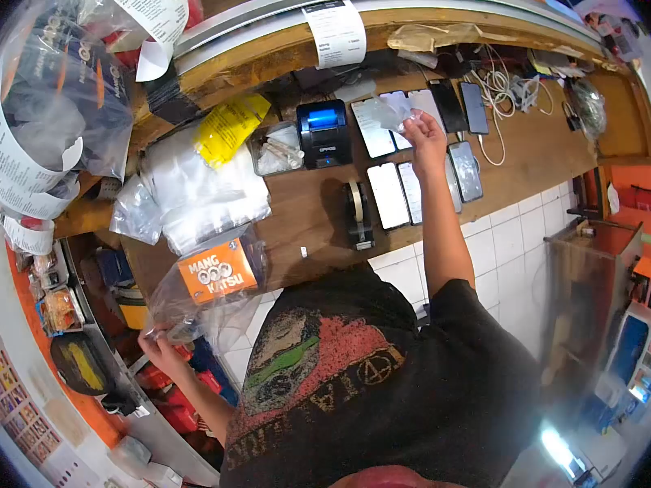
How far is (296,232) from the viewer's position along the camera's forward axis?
0.651 meters

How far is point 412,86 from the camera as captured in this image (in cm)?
55.1

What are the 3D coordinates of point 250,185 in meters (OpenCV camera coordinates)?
(-0.189, -0.148, 0.603)

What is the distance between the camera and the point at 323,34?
0.192 meters

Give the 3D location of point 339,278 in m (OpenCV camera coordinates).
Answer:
(0.031, 0.075, 0.543)

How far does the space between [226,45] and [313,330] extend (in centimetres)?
36.8

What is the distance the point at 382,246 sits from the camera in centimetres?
64.5

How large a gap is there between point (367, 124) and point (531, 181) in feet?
1.829

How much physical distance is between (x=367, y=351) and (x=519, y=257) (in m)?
1.903

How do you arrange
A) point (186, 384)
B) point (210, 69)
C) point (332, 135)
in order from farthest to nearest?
point (332, 135)
point (186, 384)
point (210, 69)

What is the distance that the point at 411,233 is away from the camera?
24.76 inches

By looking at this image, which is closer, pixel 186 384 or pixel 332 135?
pixel 186 384

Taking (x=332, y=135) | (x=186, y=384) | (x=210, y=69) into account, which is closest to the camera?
(x=210, y=69)

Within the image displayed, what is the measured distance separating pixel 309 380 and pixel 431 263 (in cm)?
29.7

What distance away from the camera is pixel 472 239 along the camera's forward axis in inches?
58.36

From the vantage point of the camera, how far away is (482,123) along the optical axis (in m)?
0.562

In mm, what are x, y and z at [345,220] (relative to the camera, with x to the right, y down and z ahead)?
(49, -57, 619)

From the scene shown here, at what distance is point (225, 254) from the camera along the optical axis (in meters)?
0.517

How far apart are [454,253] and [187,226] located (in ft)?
2.103

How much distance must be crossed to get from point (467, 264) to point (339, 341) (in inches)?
10.86

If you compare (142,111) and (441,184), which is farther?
(441,184)

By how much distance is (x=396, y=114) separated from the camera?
413 millimetres
